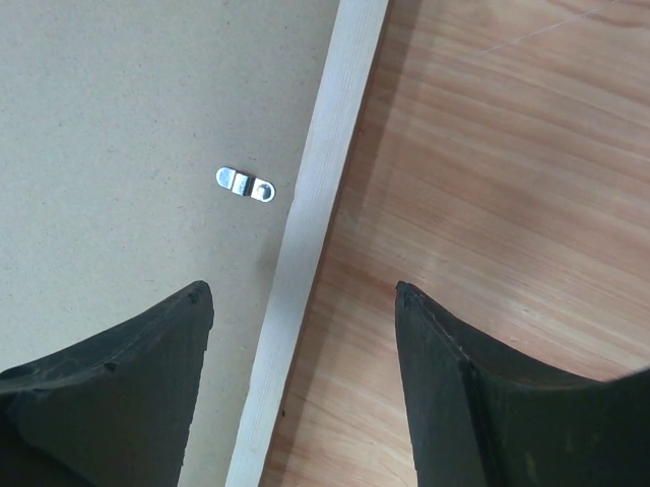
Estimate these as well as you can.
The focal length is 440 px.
What's the range from the camera to pixel (202,65)? Round it.
approximately 0.16 metres
Which is more close to camera, pixel (392,168) or pixel (91,417)?
pixel (91,417)
Say the depth of pixel (145,79). Round it.
approximately 0.17 metres
I'd like the distance from the camera to pixel (69,158). Round it.
approximately 0.18 metres
what is distance of pixel (267,85) to the camera
Round it.
approximately 0.16 metres
How far from the camera would you say pixel (225,182) is? Round it.
approximately 0.17 metres
Could you tell me how far apart pixel (225,182) and pixel (69,158) really are? Round it.
approximately 0.07 metres
